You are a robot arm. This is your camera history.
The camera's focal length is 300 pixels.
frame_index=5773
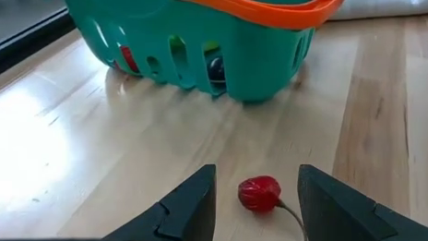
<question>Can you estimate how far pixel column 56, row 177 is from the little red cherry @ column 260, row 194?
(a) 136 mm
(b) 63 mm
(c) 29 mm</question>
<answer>(a)</answer>
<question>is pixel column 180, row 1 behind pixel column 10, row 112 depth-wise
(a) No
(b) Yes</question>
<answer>(a)</answer>
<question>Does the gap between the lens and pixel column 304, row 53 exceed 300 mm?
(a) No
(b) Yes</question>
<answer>(a)</answer>
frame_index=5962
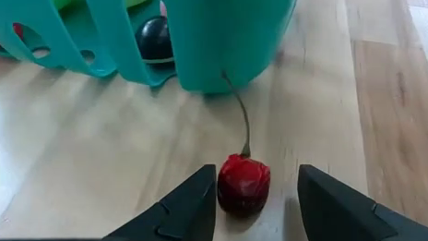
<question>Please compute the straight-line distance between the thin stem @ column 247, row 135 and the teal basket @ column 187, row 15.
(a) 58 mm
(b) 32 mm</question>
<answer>(a)</answer>
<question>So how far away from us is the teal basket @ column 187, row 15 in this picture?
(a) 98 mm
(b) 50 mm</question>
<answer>(a)</answer>
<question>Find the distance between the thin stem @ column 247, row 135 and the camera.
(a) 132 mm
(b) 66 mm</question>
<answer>(a)</answer>
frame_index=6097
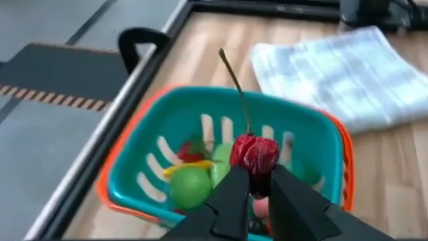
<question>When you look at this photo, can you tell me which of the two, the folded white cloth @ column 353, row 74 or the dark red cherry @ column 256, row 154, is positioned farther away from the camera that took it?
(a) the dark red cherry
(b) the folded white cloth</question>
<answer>(b)</answer>
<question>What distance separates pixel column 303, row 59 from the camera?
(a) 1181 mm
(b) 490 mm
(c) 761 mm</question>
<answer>(b)</answer>
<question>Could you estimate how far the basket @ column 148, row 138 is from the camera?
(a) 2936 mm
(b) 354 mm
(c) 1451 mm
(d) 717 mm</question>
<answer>(b)</answer>
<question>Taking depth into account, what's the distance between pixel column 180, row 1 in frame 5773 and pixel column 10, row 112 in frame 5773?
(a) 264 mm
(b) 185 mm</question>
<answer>(b)</answer>
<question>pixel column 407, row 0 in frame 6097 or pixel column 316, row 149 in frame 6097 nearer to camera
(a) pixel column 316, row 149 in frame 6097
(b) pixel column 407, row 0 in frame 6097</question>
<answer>(a)</answer>
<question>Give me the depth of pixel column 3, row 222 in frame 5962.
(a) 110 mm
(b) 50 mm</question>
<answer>(a)</answer>
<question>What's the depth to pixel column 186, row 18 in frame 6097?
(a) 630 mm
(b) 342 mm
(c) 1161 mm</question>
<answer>(a)</answer>
